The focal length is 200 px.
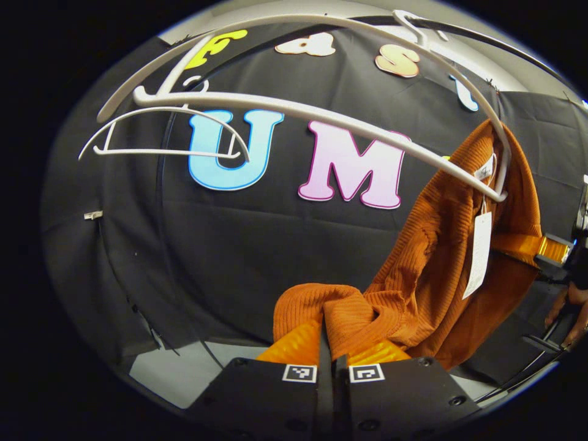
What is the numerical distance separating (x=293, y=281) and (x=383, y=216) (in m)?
0.41

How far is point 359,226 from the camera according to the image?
0.61 metres

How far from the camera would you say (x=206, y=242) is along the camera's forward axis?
65.9 cm

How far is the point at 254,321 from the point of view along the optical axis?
786mm

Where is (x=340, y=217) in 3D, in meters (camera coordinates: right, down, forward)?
(0.149, -0.010, 0.613)

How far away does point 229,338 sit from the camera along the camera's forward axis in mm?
926

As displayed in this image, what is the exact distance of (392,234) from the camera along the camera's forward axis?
0.60 metres

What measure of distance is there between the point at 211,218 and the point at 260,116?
408 mm

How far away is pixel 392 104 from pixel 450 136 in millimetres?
259

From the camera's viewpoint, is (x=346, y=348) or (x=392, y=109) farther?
(x=392, y=109)

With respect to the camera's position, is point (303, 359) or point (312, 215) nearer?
point (303, 359)

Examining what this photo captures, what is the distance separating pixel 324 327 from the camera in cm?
10.8

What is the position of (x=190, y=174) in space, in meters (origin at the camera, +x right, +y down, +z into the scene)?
(-0.362, -0.178, 0.594)

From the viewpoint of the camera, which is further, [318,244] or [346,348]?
[318,244]

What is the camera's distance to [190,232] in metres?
0.65

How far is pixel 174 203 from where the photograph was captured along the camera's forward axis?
2.043 ft

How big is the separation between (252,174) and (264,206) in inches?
4.67

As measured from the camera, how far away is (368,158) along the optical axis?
553 millimetres

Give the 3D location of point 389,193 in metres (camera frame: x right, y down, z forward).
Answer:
(0.306, -0.101, 0.572)

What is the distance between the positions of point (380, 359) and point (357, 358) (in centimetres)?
1.2

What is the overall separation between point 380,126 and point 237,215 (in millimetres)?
576
